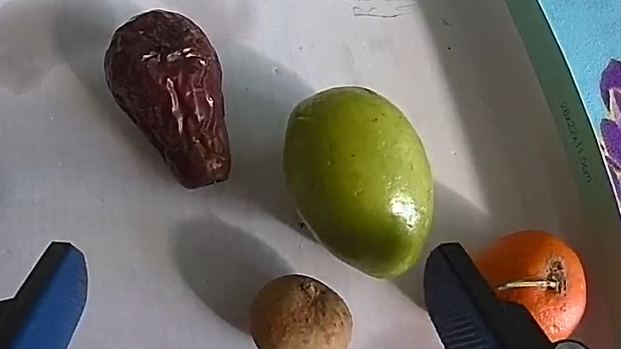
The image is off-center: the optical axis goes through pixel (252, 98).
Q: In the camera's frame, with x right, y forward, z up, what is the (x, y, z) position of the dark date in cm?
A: (-2.2, 14.5, 0.1)
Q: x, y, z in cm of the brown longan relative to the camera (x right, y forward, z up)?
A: (1.2, 11.8, -5.1)
